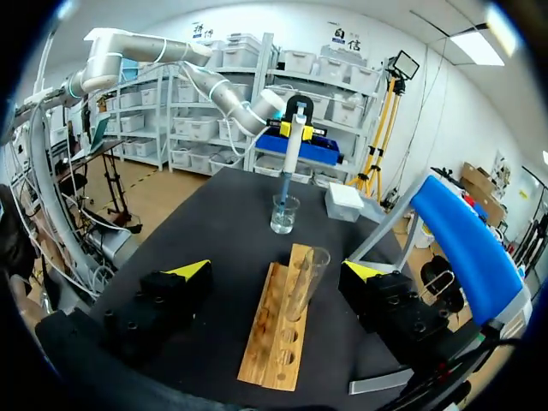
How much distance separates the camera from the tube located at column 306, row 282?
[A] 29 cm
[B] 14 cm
B
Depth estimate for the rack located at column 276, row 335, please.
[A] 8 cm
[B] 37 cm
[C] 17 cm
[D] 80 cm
C
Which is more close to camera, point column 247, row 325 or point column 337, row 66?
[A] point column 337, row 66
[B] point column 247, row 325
B
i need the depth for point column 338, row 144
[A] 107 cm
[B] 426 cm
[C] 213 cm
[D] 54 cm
C
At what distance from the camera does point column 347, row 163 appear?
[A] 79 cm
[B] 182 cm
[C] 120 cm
B
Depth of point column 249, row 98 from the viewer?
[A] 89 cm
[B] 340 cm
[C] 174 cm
C
